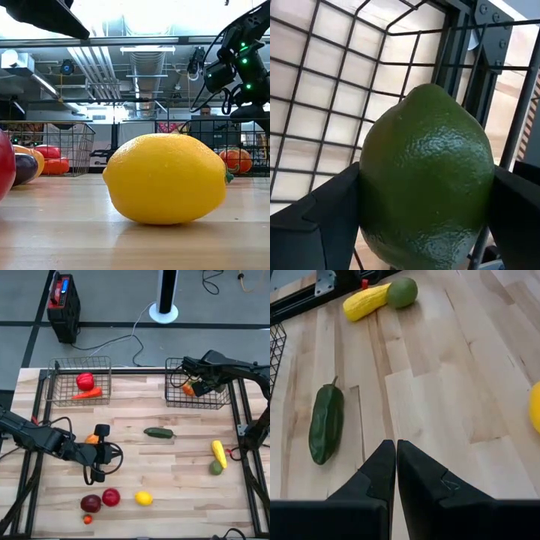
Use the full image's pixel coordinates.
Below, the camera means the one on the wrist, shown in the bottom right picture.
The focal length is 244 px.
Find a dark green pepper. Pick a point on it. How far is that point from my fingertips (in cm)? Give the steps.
Where the fingertips would meet: pixel (395, 449), depth ≈ 11.0 cm
Dark green pepper: pixel (325, 422), depth ≈ 33.9 cm
Forward = object depth − fingertip depth = 33.9 − 11.0 = 22.9 cm
Right of the fingertips ≈ -7.6 cm
Down from the fingertips ≈ 0.2 cm
Total distance = √(forward² + right² + down²) = √(22.9² + (-7.6)² + 0.2²) = 24.1 cm
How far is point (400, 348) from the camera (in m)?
0.404
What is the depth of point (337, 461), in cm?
33.5
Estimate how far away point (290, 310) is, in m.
0.584
